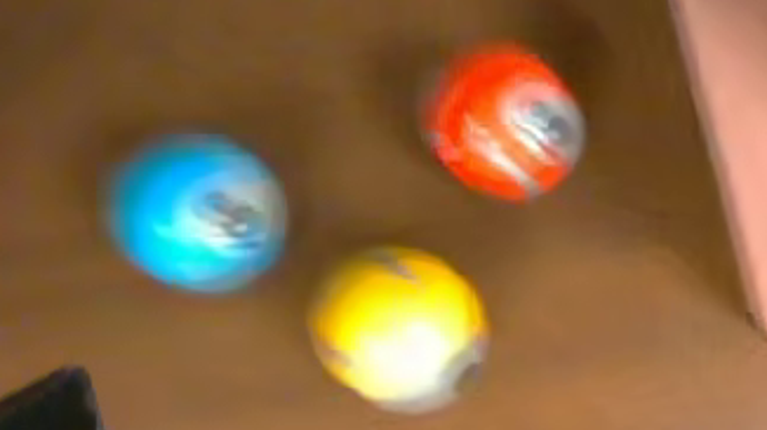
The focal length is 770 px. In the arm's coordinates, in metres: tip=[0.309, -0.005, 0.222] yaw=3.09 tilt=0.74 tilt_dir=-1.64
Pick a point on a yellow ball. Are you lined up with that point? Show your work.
Yellow ball: at (396, 327)
Spot straight below the gripper: (459, 376)
Offset right in the picture ≈ -0.023 m
Offset up in the picture ≈ 0.017 m
Picture right, in the arm's axes = (cos(yaw), sin(yaw)) = (cos(3.09), sin(3.09)) = (-0.999, 0.052)
Picture up, in the arm's axes = (-sin(yaw), cos(yaw)) = (-0.052, -0.999)
Move = offset right × picture right + offset up × picture up = -0.023 × (-0.999, 0.052) + 0.017 × (-0.052, -0.999) = (0.022, -0.018) m
New position = tip + move = (0.309, -0.005) + (0.022, -0.018) = (0.331, -0.023) m
Length of the move = √(0.022² + (-0.018)²) = 0.028 m
Lined up (within 0.02 m)? 0.028 ≥ 0.02, so no
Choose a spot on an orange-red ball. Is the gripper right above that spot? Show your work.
Orange-red ball: at (502, 121)
Spot straight below the gripper: (459, 376)
Offset right in the picture ≈ 0.014 m
Offset up in the picture ≈ 0.095 m
Picture right, in the arm's axes = (cos(yaw), sin(yaw)) = (cos(3.09), sin(3.09)) = (-0.999, 0.052)
Picture up, in the arm's axes = (-sin(yaw), cos(yaw)) = (-0.052, -0.999)
Move = offset right × picture right + offset up × picture up = 0.014 × (-0.999, 0.052) + 0.095 × (-0.052, -0.999) = (-0.019, -0.094) m
New position = tip + move = (0.309, -0.005) + (-0.019, -0.094) = (0.290, -0.099) m
Length of the move = √((-0.019)² + (-0.094)²) = 0.096 m
Lined up (within 0.02 m)? 0.096 ≥ 0.02, so no
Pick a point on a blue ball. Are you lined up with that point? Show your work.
Blue ball: at (194, 210)
Spot straight below the gripper: (459, 376)
Offset right in the picture ≈ -0.099 m
Offset up in the picture ≈ 0.058 m
Picture right, in the arm's axes = (cos(yaw), sin(yaw)) = (cos(3.09), sin(3.09)) = (-0.999, 0.052)
Picture up, in the arm's axes = (-sin(yaw), cos(yaw)) = (-0.052, -0.999)
Move = offset right × picture right + offset up × picture up = -0.099 × (-0.999, 0.052) + 0.058 × (-0.052, -0.999) = (0.096, -0.063) m
New position = tip + move = (0.309, -0.005) + (0.096, -0.063) = (0.405, -0.068) m
Length of the move = √(0.096² + (-0.063)²) = 0.115 m
Lined up (within 0.02 m)? 0.115 ≥ 0.02, so no
